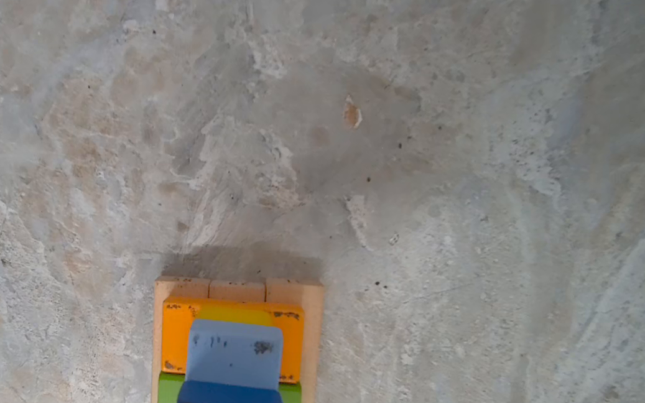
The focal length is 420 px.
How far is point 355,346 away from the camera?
0.655 feet

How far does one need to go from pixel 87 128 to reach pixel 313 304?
4.99 inches

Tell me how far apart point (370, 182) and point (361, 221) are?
0.016m

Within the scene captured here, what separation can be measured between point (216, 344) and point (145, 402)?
0.323 feet

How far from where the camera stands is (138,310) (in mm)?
182

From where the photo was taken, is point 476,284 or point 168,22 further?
point 476,284

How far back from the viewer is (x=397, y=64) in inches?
8.05

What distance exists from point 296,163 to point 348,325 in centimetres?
7.4

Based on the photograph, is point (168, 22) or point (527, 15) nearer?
point (168, 22)

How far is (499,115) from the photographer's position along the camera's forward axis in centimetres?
21.1

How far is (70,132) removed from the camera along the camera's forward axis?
0.179 metres

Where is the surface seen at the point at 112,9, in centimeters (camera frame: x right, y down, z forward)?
(-9.3, -7.8, 18.4)

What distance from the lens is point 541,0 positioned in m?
0.215

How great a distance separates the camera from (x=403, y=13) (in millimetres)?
205

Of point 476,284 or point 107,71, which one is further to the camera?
point 476,284

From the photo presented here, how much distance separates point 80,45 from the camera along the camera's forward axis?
181 millimetres

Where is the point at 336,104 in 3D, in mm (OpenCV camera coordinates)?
(3, -37, 200)

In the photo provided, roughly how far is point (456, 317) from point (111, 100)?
0.182 meters

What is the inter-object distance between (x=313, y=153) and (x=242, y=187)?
34 millimetres

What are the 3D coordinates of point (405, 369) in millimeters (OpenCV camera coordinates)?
(38, 75, 203)

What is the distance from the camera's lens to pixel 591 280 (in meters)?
0.218
